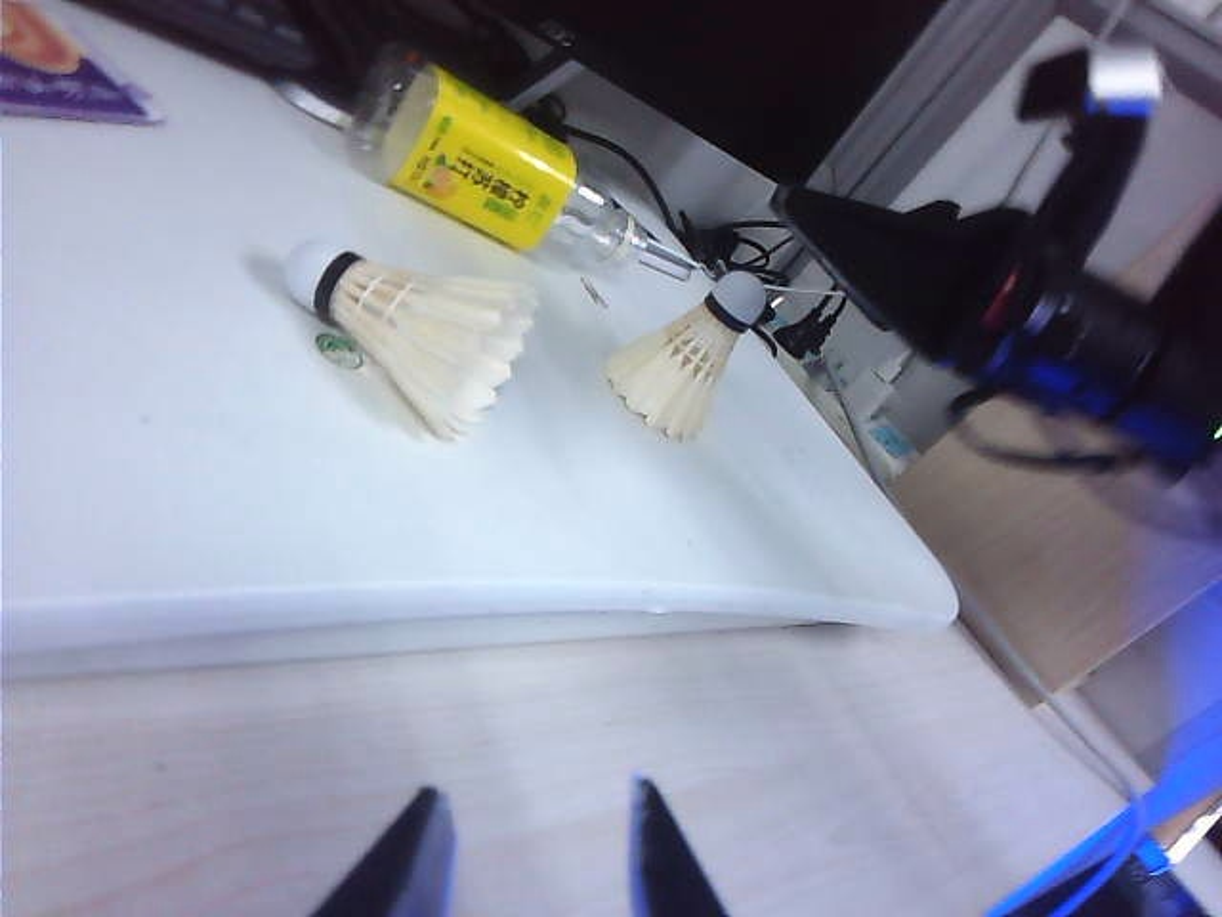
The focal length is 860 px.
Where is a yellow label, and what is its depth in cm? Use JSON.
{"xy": [482, 163], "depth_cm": 44.0}
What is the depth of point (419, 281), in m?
0.307
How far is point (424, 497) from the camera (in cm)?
28.6
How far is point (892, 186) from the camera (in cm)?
91.7
